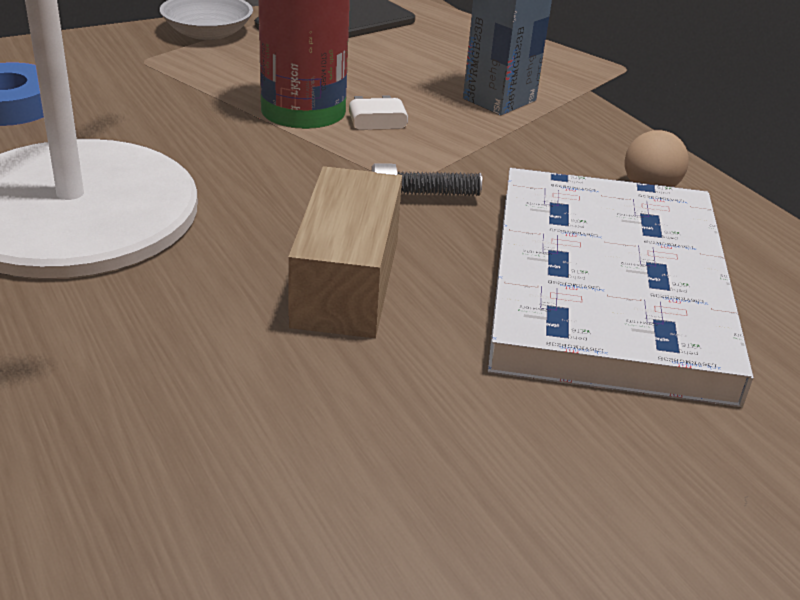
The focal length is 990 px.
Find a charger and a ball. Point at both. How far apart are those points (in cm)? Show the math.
Charger: pixel (377, 113), depth ≈ 73.3 cm
Ball: pixel (656, 159), depth ≈ 65.9 cm
Gap in the image plane ≈ 19.3 cm
Depth gap = 73.3 - 65.9 = 7.4 cm
Total distance = √(gap in the image plane² + depth gap²) = √(19.3² + 7.4²) = 20.7 cm
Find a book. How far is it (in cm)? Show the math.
Pixel: (616, 290)
Edges: (498, 272), (734, 300)
Size in pixels = √((734 - 498)² + (300 - 272)²) = 238 px
Actual size ≈ 13.2 cm
Depth = focal length · actual size / size in pixels = 990 · 13.2 / 238 = 54.9 cm
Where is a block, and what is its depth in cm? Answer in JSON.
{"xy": [344, 253], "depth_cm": 51.6}
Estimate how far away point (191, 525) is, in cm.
42.2
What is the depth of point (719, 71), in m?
2.616
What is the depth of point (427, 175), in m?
0.650
